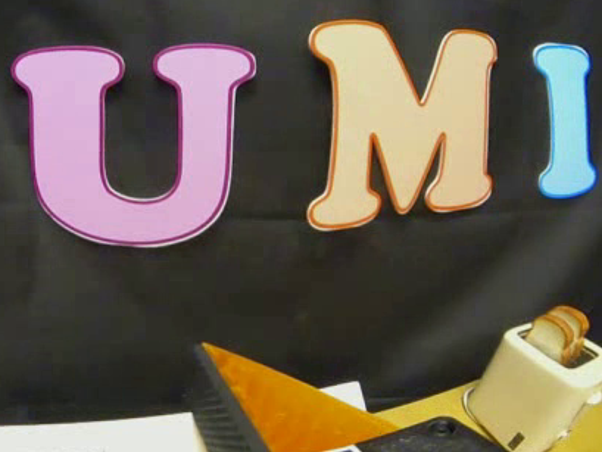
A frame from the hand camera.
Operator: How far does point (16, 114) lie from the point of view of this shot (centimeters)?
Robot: 47.9 cm.
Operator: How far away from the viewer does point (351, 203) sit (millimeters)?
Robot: 633 mm.
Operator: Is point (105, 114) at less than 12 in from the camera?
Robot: No.
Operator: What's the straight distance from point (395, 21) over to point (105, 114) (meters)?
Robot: 0.419 m.
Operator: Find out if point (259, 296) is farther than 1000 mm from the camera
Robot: No.
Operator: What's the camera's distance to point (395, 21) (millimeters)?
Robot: 591 mm.
